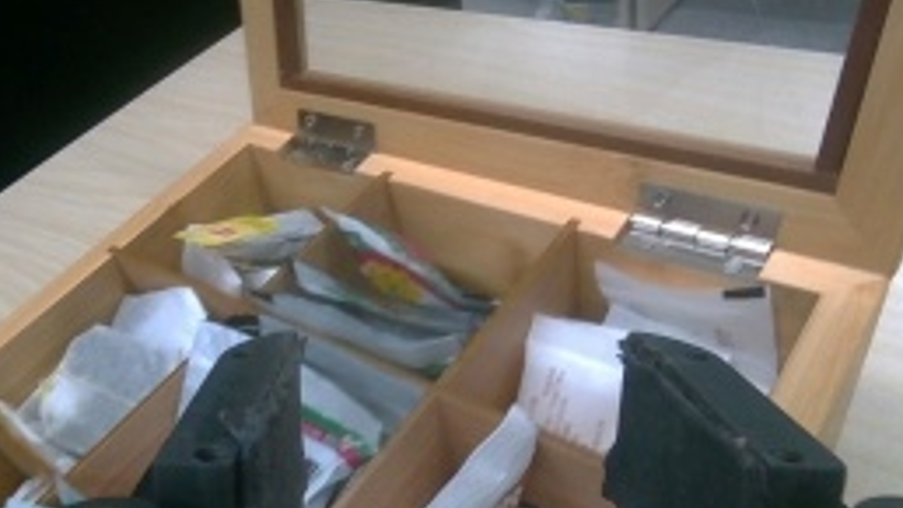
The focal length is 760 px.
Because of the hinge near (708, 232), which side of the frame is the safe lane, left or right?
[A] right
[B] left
[B] left
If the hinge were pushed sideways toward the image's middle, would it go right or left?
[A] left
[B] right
[A] left
